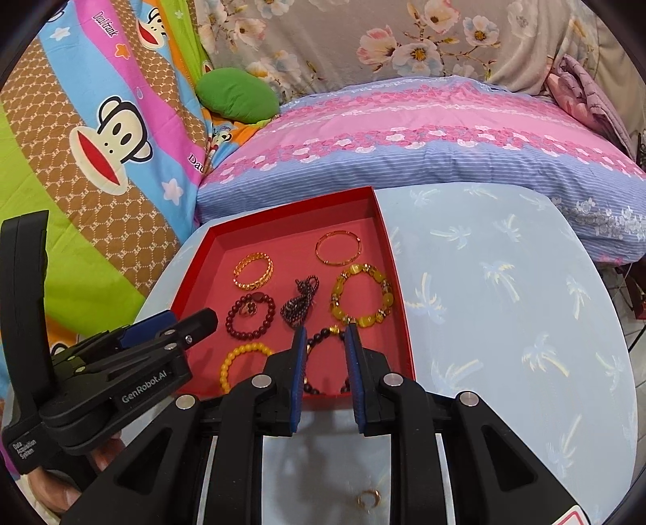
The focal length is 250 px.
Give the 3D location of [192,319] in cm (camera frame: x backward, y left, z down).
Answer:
(-14.7, 8.7, 3.1)

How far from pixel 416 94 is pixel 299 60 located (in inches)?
21.33

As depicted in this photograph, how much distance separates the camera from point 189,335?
5.23 inches

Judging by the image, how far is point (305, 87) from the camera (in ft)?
3.00

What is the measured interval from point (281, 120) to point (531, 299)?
2.945ft

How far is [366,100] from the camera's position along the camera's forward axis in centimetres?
69.6

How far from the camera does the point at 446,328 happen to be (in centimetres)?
19.6

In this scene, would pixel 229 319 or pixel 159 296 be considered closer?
pixel 229 319

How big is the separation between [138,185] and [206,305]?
0.965 feet

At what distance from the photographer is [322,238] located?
0.32 meters

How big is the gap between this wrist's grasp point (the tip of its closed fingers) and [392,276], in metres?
0.10

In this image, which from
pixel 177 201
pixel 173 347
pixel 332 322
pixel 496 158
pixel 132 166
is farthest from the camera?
pixel 177 201

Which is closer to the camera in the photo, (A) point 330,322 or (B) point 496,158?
(A) point 330,322

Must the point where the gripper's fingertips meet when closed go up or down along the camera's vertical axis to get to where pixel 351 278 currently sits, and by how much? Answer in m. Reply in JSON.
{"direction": "up", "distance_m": 0.029}

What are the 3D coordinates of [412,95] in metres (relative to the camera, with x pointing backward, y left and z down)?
(-0.668, -0.306, -0.609)

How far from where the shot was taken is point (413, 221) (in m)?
0.30

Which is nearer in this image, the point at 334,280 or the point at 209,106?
the point at 334,280

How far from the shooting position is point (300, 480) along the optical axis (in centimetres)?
14.3

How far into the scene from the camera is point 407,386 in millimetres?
73

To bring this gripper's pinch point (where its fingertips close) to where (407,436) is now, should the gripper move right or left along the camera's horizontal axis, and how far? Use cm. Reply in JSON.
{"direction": "right", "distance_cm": 2.1}

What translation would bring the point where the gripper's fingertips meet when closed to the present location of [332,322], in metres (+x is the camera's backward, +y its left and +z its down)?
(-0.106, -0.006, 0.012)

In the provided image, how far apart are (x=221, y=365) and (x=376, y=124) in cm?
55.9

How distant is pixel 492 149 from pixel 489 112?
1.002ft

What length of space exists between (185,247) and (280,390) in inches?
17.52

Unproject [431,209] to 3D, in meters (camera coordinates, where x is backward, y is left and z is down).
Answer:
(-0.303, -0.141, -0.082)

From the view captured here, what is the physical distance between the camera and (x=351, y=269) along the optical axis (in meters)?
0.27

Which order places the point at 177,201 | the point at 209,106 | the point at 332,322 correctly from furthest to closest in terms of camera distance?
the point at 209,106 > the point at 177,201 > the point at 332,322
